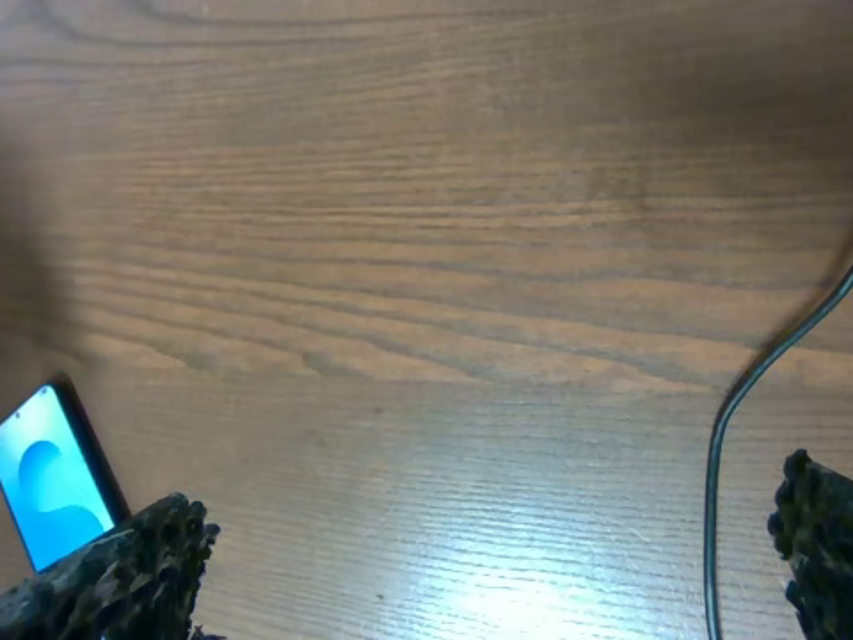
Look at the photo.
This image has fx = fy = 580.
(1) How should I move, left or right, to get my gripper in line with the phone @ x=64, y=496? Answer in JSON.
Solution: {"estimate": "left"}
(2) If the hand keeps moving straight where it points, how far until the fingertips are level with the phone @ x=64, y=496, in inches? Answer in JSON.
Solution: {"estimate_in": 7.9}
